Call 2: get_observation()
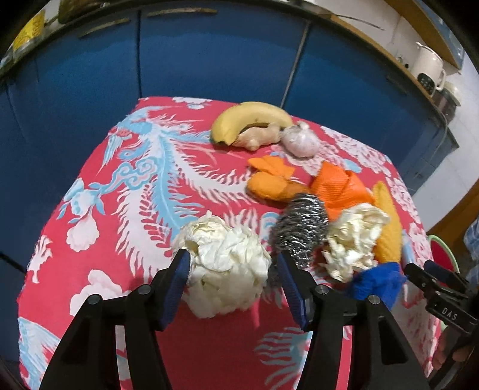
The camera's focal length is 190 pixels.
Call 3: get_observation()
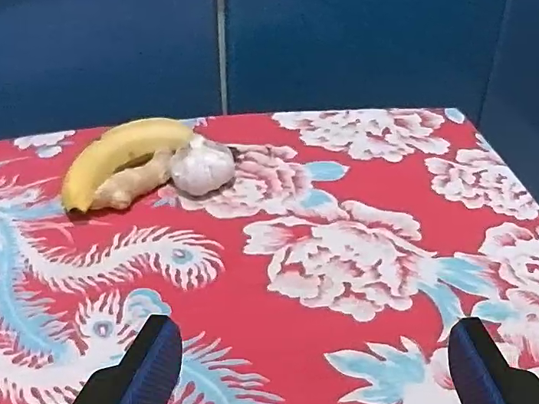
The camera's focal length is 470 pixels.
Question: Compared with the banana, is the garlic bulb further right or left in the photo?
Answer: right

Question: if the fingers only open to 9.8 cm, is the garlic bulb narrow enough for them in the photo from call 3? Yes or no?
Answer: Yes.

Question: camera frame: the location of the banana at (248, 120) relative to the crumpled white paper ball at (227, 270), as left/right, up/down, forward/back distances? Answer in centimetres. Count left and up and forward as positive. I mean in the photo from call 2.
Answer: [-2.3, +15.6, +13.2]

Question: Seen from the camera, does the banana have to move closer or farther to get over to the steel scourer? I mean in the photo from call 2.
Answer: closer

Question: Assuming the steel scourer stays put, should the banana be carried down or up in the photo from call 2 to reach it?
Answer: down

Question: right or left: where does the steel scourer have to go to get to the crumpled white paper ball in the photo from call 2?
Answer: left

